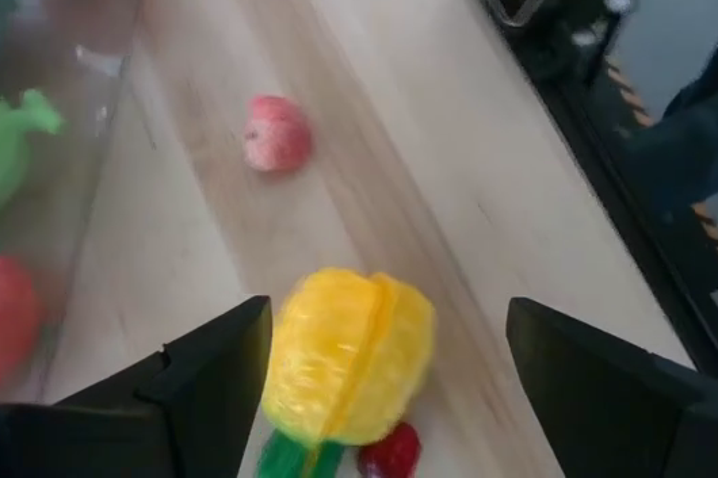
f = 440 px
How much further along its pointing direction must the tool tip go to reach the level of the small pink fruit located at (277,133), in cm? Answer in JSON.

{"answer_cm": 6.3}

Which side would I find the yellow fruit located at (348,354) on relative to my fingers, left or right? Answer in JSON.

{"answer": "left"}

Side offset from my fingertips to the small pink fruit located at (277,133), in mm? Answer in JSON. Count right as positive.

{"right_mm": -37}

